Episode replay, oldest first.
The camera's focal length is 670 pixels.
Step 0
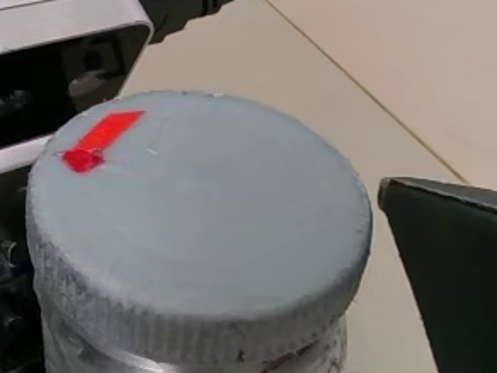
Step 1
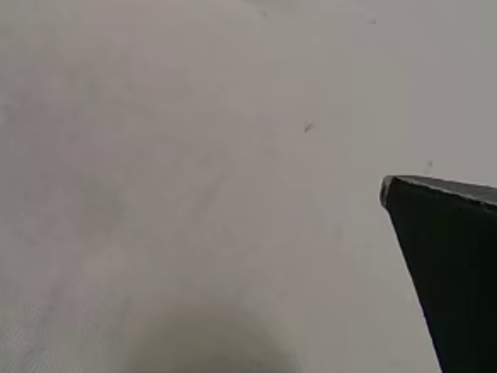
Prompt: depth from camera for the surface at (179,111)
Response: 22.5 centimeters.

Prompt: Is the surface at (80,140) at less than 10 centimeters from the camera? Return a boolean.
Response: False

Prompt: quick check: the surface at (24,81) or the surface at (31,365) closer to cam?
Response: The surface at (31,365).

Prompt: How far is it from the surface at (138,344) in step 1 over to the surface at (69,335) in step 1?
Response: 1.9 centimeters.

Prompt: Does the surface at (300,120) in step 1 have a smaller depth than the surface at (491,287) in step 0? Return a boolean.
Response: False

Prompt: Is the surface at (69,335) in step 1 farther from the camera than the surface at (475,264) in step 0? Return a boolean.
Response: True

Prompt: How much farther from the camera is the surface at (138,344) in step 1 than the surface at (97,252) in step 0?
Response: 9.7 centimeters.

